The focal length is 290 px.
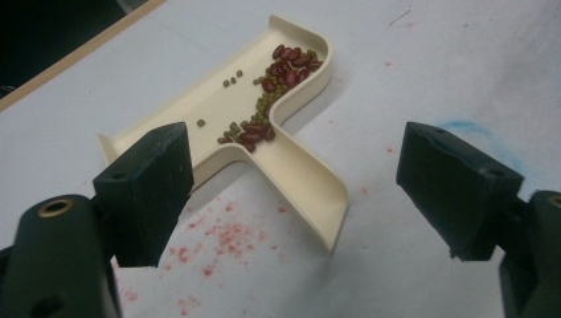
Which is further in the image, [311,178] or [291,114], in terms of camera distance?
[291,114]

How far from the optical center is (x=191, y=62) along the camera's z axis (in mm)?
274

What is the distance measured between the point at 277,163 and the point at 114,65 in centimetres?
25.1

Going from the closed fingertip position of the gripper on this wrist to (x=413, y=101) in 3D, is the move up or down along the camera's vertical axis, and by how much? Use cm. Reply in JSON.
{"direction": "up", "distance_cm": 3.1}

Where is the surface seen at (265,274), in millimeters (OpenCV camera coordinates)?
(-8, 58, 145)

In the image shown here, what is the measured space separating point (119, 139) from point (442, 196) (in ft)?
0.788

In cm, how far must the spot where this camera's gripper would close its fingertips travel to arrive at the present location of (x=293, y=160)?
7.1

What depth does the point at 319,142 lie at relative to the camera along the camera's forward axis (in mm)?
180

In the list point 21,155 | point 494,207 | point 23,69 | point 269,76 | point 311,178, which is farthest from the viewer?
point 23,69

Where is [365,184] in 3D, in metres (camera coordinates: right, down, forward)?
(0.046, 0.014, 0.156)

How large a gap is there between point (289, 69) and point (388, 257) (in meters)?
0.149

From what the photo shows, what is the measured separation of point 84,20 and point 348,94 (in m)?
1.721

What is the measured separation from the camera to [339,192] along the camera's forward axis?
0.158m

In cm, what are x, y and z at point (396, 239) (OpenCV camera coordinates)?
(5.5, 3.8, 13.7)

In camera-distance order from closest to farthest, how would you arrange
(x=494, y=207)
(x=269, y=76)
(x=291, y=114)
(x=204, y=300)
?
(x=494, y=207) < (x=204, y=300) < (x=291, y=114) < (x=269, y=76)

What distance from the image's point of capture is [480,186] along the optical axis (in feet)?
0.233

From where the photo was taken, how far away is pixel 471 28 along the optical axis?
0.645 ft

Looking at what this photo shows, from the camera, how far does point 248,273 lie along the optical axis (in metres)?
0.148

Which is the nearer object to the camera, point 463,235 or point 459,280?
point 463,235

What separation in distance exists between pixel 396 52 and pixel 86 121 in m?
0.279

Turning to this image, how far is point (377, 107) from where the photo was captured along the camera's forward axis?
0.182 m

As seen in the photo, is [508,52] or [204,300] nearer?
[204,300]

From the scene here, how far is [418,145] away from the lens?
0.310 feet

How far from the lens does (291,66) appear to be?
8.73 inches

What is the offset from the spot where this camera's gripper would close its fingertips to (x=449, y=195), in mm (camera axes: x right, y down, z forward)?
(44, 15, -25)

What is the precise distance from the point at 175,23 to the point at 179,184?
0.301 m

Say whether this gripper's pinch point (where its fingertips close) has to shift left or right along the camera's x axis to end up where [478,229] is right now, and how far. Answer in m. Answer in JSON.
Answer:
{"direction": "right", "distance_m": 0.046}
